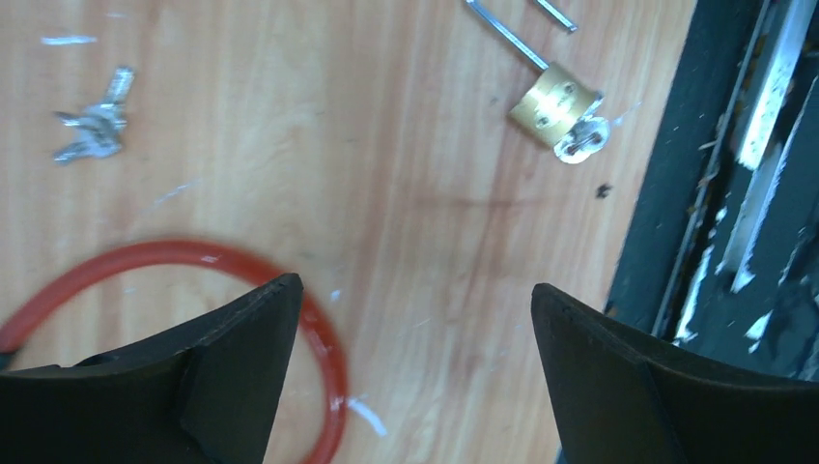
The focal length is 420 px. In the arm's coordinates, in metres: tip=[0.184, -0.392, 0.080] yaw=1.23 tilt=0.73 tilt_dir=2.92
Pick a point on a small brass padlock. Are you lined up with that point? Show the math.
Small brass padlock: pixel (555, 108)
Going straight down, the gripper lands at: (430, 253)
Gap right in the image ~ 0.055 m
Gap up in the image ~ 0.070 m
Image right, in the arm's axes = (cos(yaw), sin(yaw)) = (cos(1.23), sin(1.23)) = (0.334, 0.942)
Image up, in the arm's axes = (-sin(yaw), cos(yaw)) = (-0.942, 0.334)
Move = gap right * image right + gap up * image up = 0.055 * (0.334, 0.942) + 0.070 * (-0.942, 0.334) = (-0.048, 0.075) m
Goal = tip + move = (0.184, -0.392) + (-0.048, 0.075) = (0.136, -0.317) m
Distance to move = sqrt((-0.048)**2 + 0.075**2) = 0.089 m
Lined up (within 0.02 m)? 0.089 >= 0.02, so no
